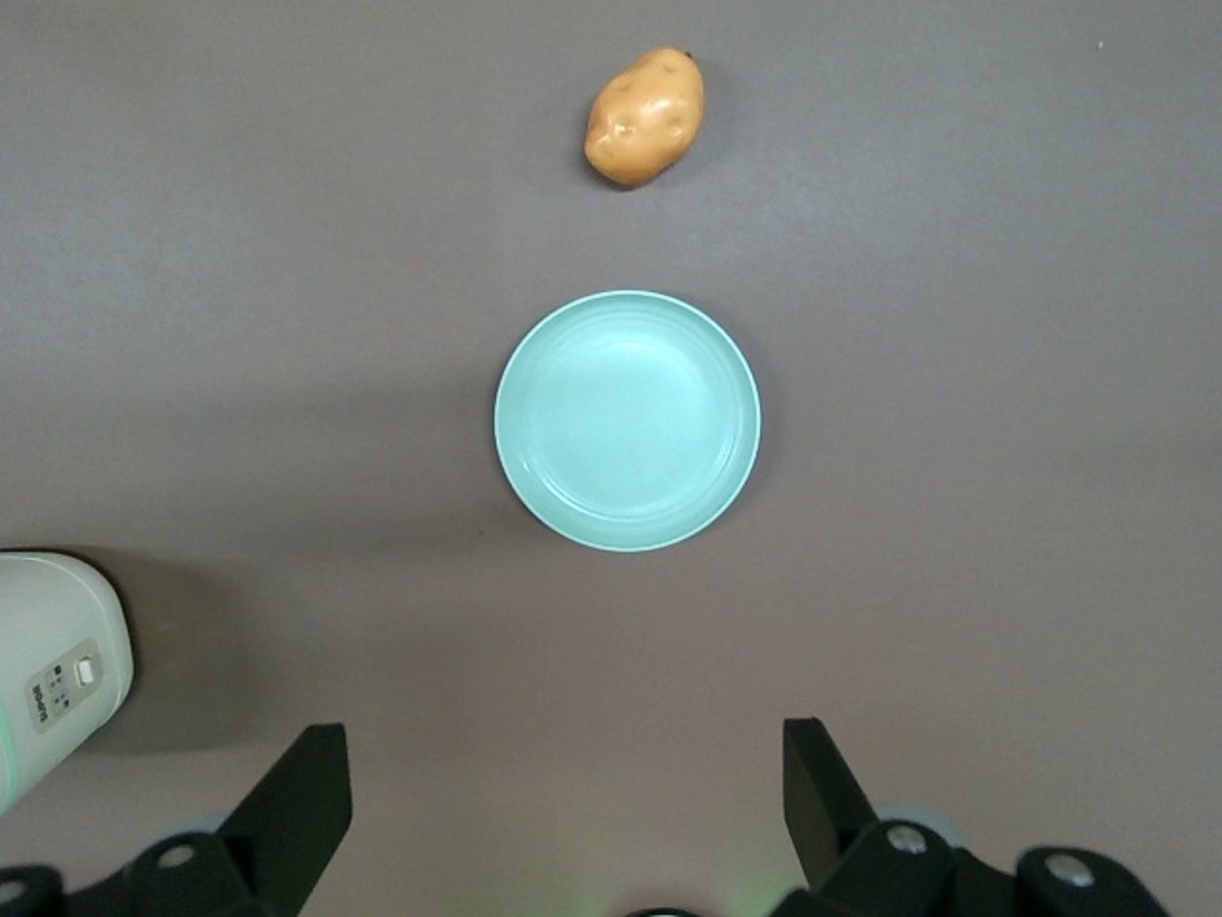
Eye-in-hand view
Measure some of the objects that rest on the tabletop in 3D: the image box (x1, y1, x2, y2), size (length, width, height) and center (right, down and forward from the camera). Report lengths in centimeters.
- turquoise plate: [495, 290, 760, 552]; [19.5, 19.5, 1.9]; [1.3, -2.7, 57.0] cm

